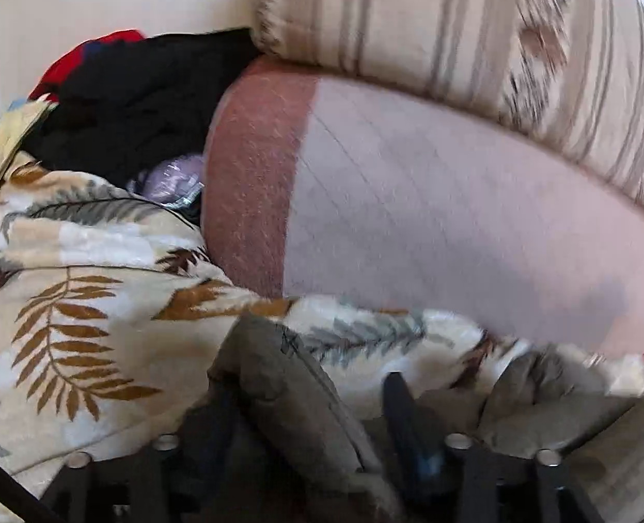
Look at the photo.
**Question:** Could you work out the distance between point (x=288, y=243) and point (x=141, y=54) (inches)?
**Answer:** 14.7 inches

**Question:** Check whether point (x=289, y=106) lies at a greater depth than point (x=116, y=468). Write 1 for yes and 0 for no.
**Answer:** 1

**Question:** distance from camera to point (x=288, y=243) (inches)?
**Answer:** 11.6 inches

